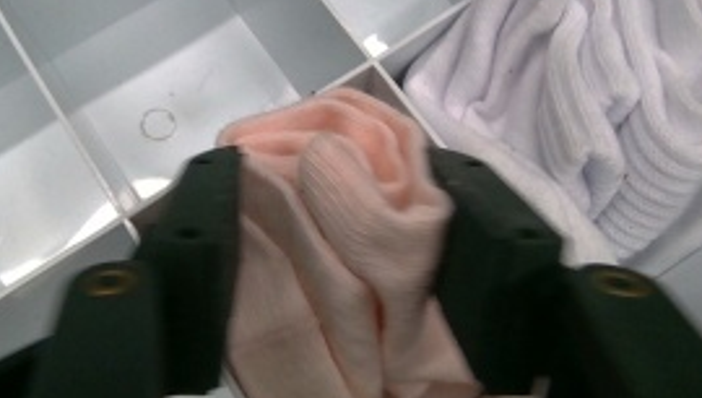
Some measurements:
1. Could you check which is nearer to the camera, the point at (1, 74) or the rolled pink sock at (341, 274)?
rolled pink sock at (341, 274)
2. What's the camera's distance to the point at (308, 282)? Give it in mm. Number only.
88
3. Depth reading at the white sock at (614, 79)? Give it in mm. Number only.
112
4. In terms of distance from the camera, does the point at (16, 58) exceed the point at (386, 154)?
Yes.
5. what is the distance from camera to the point at (118, 24) minus the distance to the point at (471, 144)
Give it in mm. Number only.
54
6. What's the camera's distance to the point at (282, 368)? Give it in mm. Number only.
89
